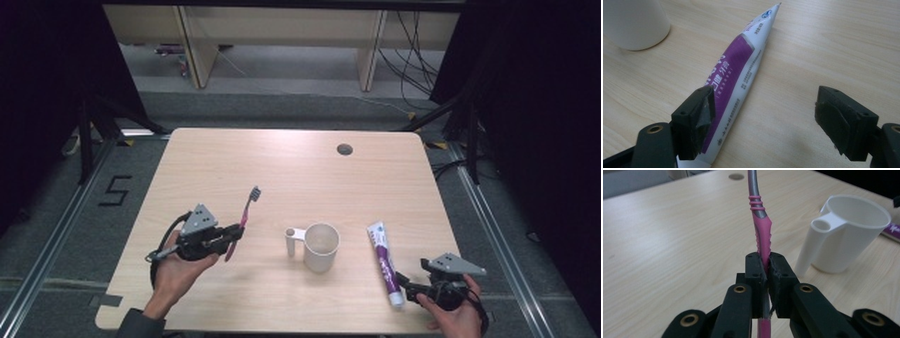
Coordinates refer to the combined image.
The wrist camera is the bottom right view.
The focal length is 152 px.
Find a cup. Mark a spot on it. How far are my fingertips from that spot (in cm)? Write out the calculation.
Where the fingertips would meet: at (765, 262), depth ≈ 11.2 cm
Cup: at (848, 236), depth ≈ 18.0 cm
Forward = object depth − fingertip depth = 18.0 − 11.2 = 6.8 cm
Right of the fingertips ≈ 10.6 cm
Down from the fingertips ≈ -2.8 cm
Total distance = √(forward² + right² + down²) = √(6.8² + 10.6² + (-2.8)²) = 12.9 cm
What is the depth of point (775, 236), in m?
0.29
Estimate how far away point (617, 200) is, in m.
0.34
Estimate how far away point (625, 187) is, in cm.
164.7
